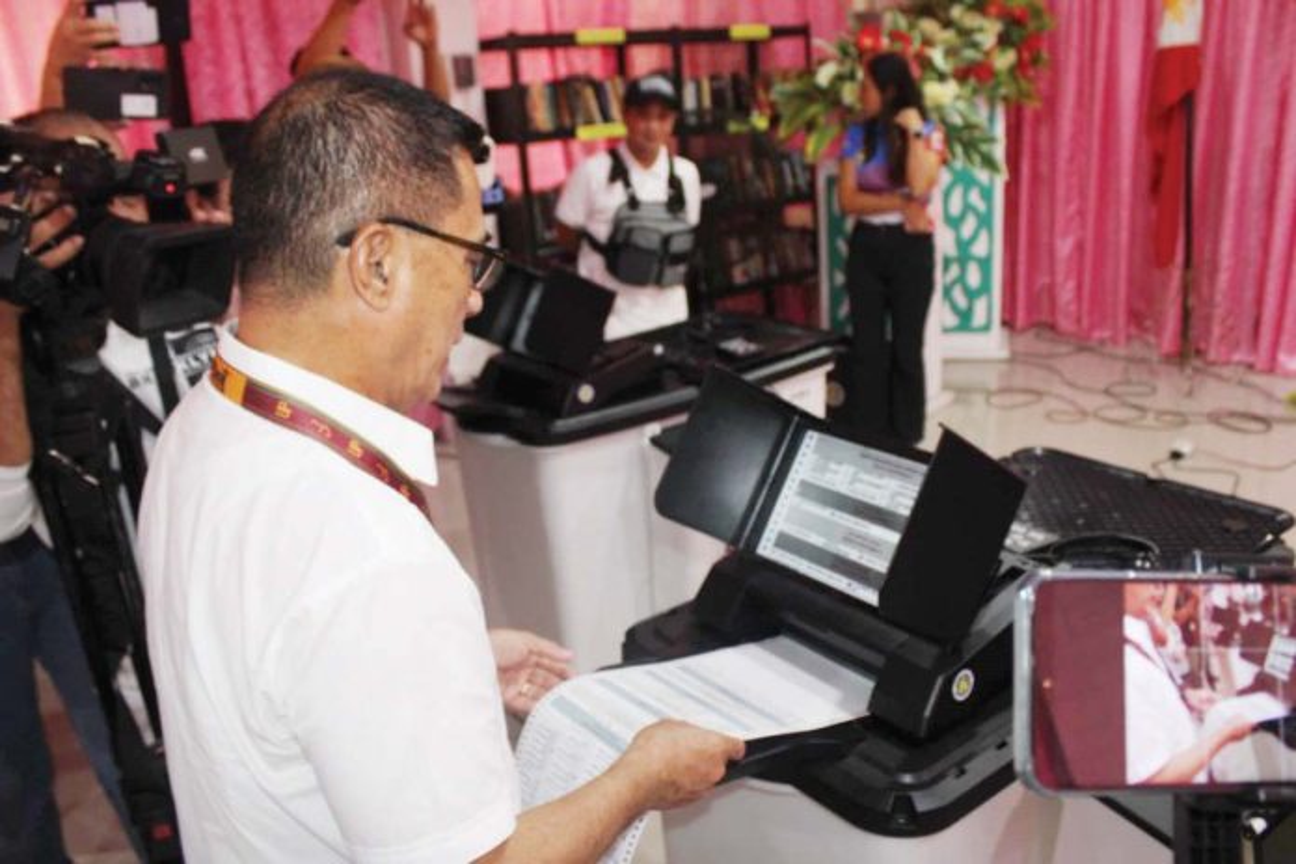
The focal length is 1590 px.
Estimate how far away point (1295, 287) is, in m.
5.452
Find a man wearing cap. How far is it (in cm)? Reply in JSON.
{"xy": [647, 187], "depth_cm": 417.8}
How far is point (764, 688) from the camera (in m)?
1.932
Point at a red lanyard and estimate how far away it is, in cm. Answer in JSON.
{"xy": [313, 427], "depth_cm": 154.0}
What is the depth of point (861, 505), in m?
1.947
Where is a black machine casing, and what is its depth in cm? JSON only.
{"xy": [883, 641], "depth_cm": 186.0}
